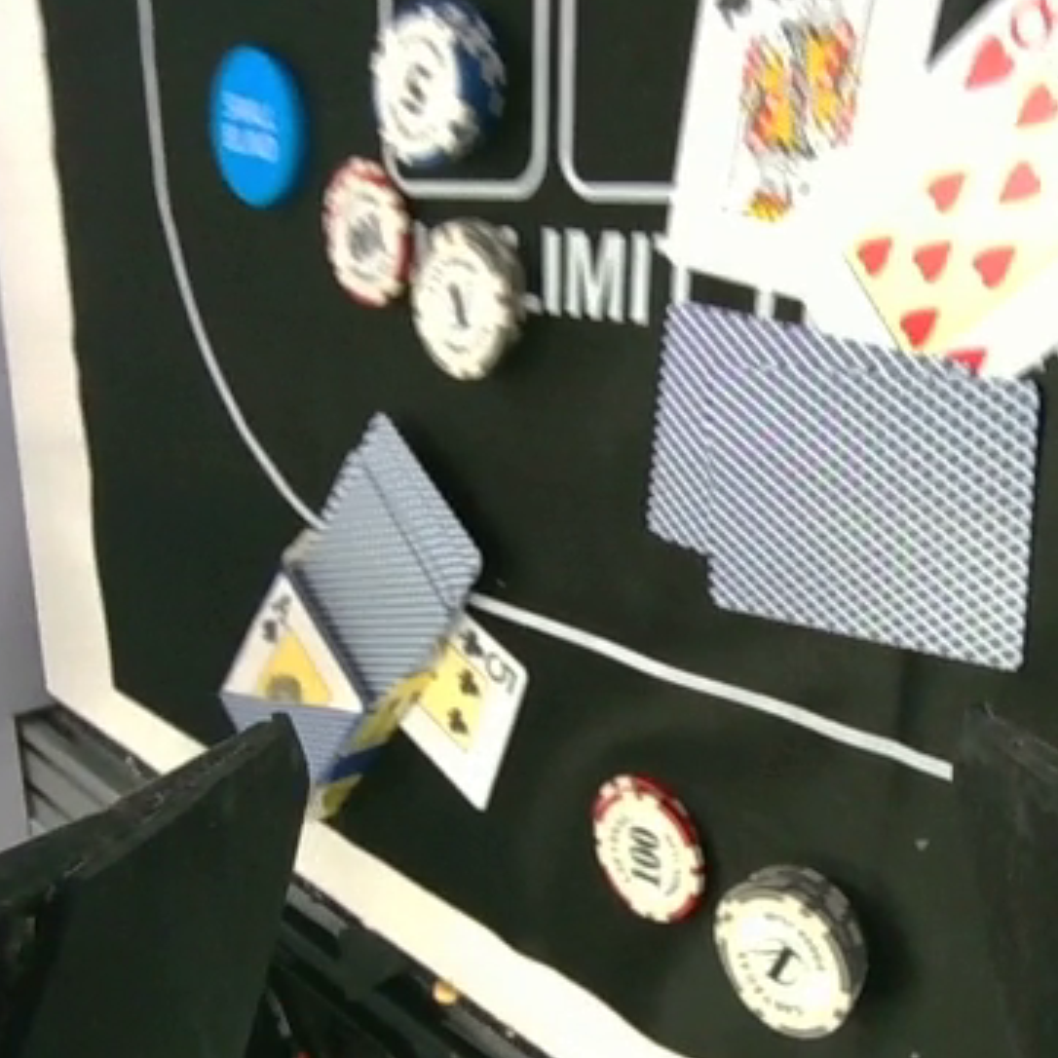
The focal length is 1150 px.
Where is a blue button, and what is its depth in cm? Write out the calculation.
Pixel: (255, 121)
Endpoints: (258, 51), (258, 206)
Size in pixels = 206 - 51 = 155 px
Physical size: about 5.0 cm
Distance = focal length * physical size / size in pixels = 1150 * 5.0 / 155 = 37.1 cm
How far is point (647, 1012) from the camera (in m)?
0.357
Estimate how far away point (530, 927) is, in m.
0.390
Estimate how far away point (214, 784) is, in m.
0.123
